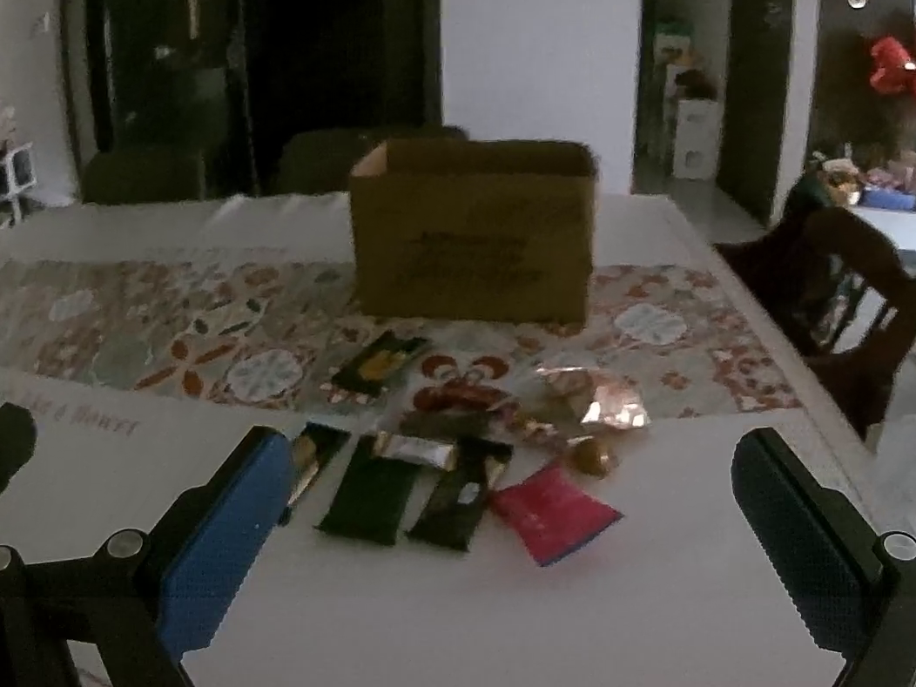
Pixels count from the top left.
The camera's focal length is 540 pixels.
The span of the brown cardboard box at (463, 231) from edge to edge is 224 millimeters.
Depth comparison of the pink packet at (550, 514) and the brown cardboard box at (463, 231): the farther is the brown cardboard box.
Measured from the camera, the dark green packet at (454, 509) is 308 millimeters away.
